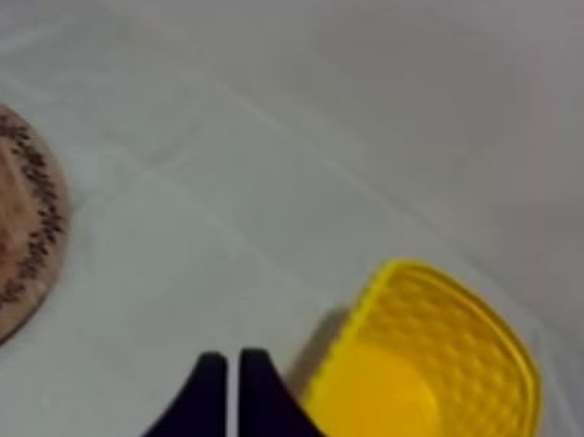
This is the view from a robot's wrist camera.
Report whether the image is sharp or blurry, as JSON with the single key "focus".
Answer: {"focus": "blurry"}
please estimate depth for point (312,340)
I need it in m.
Answer: 0.472 meters
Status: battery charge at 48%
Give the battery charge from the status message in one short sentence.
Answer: The battery charge is at 48%.
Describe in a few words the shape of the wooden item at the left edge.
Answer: Round, with a curved edge
the depth at point (293,39), in m?
Answer: 0.608 meters
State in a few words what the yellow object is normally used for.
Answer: Holding or storing items
Does the basket at (484,399) sit beyond the 0.2 meters mark from the camera? True or false?
Answer: true
